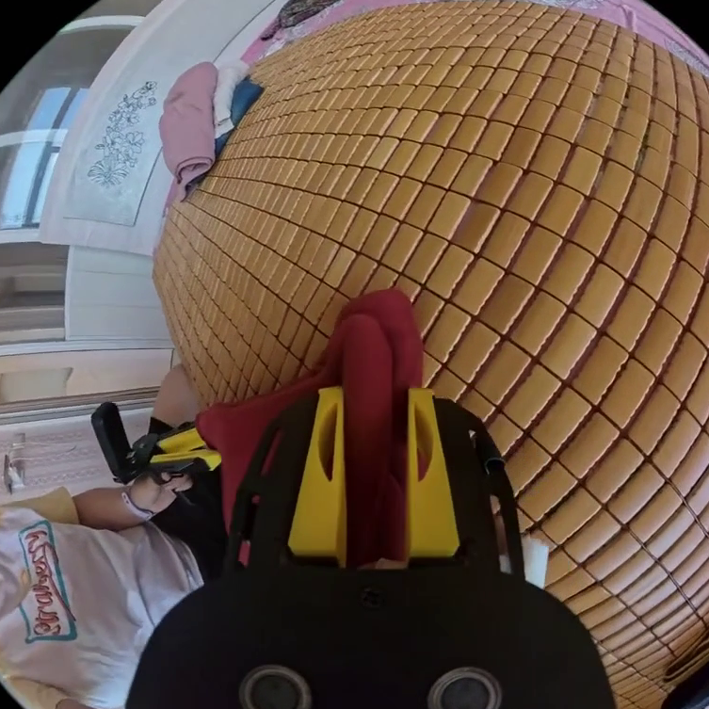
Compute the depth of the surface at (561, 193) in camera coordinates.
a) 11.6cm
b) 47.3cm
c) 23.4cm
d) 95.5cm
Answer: a
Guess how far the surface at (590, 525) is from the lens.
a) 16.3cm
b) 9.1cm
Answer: b
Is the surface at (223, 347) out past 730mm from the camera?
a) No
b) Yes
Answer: a
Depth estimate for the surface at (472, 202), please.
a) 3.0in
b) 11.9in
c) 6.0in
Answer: c
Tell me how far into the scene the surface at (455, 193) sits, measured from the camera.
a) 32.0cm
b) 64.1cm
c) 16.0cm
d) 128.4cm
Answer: c
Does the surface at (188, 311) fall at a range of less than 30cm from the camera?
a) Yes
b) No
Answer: b
